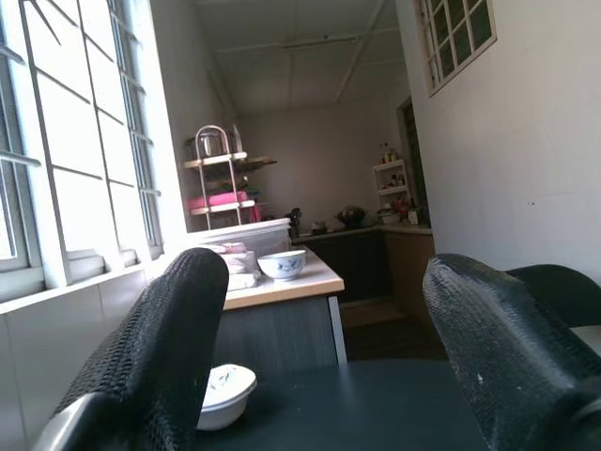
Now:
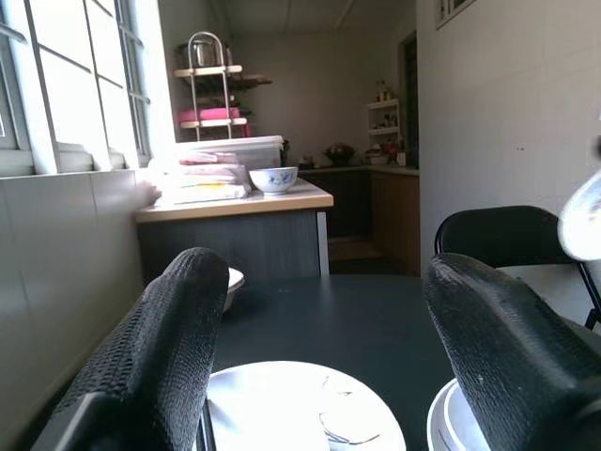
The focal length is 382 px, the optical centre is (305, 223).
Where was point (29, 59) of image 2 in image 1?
[43, 181]
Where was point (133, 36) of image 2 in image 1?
[144, 137]
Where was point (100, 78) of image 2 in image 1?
[112, 182]
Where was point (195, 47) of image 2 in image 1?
[202, 139]
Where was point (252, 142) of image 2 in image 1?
[260, 227]
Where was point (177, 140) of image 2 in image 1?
[188, 229]
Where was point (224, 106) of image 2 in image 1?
[232, 191]
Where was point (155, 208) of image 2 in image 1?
hidden
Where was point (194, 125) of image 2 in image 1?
[204, 211]
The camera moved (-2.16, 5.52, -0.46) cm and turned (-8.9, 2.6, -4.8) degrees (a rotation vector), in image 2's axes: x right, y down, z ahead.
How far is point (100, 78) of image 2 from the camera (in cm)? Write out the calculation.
Match in image 1: (112, 182)
Lens distortion: small
Corrected for the turn = (112, 182) rotated by (8.9, -2.6, 4.8) degrees = (90, 101)
Disparity in y = 101 - 78 = 23 px
Pixels from centre = 101 - 223 = -122 px
Depth = (focal length * move down - pixels from centre * move ahead) / disparity = (382 * 5.52 - (-122) * (-0.46)) / 23 = (2108.64 - 56.12) / 23 = 2052.52 / 23 = 89.2 cm
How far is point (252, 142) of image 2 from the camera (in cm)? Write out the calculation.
Match in image 1: (260, 227)
Lens distortion: small
Corrected for the turn = (260, 227) rotated by (8.9, -2.6, 4.8) degrees = (244, 163)
Disparity in y = 163 - 142 = 21 px
Pixels from centre = 163 - 223 = -60 px
Depth = (focal length * move down - pixels from centre * move ahead) / disparity = (382 * 5.52 - (-60) * (-0.46)) / 21 = (2108.64 - 27.6) / 21 = 2081.04 / 21 = 99.1 cm
